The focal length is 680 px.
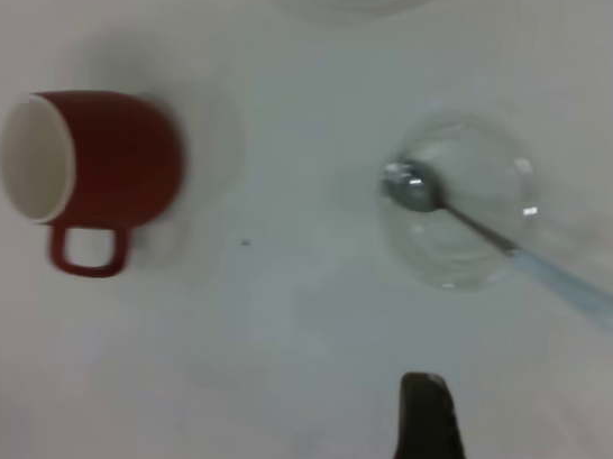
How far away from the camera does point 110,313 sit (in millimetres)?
528

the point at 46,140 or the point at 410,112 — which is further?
the point at 46,140

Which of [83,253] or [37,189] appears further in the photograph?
[83,253]

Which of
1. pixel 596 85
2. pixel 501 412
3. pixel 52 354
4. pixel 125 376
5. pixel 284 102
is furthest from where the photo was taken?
pixel 52 354

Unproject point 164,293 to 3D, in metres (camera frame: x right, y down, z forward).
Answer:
(-0.102, 0.046, 0.492)

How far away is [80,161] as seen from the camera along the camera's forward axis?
397 millimetres

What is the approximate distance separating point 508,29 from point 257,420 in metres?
0.283

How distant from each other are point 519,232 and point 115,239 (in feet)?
0.913

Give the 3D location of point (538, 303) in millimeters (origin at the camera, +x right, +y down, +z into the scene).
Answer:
(115, 37, 339)

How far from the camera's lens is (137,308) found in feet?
1.671

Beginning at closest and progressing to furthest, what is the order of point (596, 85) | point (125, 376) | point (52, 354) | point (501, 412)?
point (596, 85) < point (501, 412) < point (125, 376) < point (52, 354)

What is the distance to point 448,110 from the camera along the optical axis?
36.0cm

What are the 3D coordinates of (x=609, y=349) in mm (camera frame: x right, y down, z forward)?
(141, 56, 321)

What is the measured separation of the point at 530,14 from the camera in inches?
13.16

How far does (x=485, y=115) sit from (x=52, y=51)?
358mm

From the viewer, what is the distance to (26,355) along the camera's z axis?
59.8 cm

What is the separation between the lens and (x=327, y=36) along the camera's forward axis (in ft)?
1.311

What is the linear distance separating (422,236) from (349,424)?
4.91 inches

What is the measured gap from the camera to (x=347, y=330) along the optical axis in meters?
0.404

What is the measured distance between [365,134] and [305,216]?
63 millimetres

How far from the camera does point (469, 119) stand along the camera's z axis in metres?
0.353

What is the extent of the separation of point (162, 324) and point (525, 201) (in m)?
0.277

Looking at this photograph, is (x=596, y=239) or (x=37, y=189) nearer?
(x=596, y=239)
